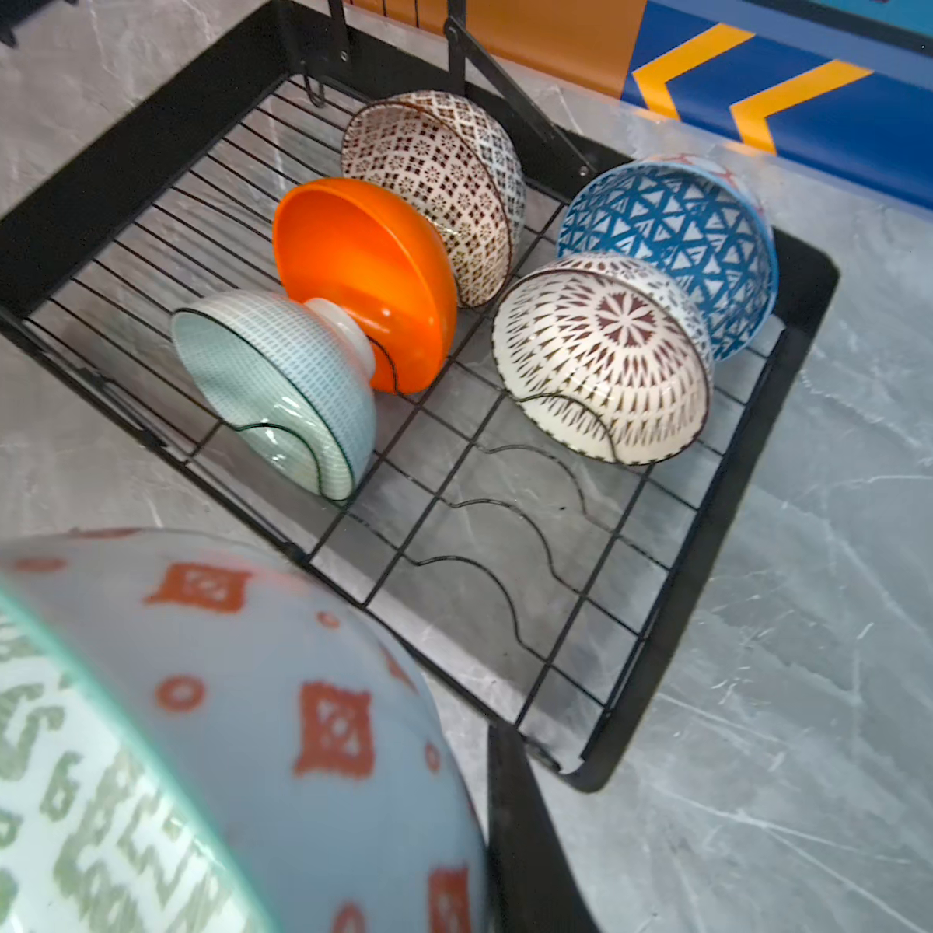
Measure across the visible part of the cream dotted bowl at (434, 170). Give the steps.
Actual size ~ 10.2 cm
Opposite edges: (377, 102), (516, 252)
Size in pixels = sqrt((516 - 377)**2 + (252 - 102)**2) = 205 px
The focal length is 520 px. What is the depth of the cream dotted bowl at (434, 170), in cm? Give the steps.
Distance = focal length * actual size / size in pixels = 520 * 10.2 / 205 = 25.9 cm
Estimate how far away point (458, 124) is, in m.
0.26
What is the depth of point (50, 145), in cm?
41.2
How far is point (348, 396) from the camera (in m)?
0.23
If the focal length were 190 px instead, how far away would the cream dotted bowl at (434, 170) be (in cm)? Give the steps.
Distance = focal length * actual size / size in pixels = 190 * 10.2 / 205 = 9.5 cm
